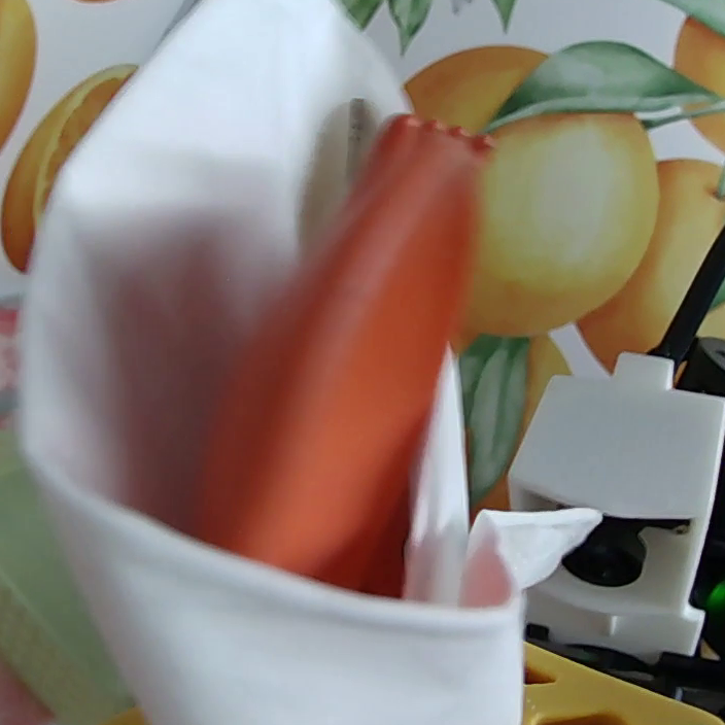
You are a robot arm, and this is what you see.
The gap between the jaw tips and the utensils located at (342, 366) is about 0.05m.
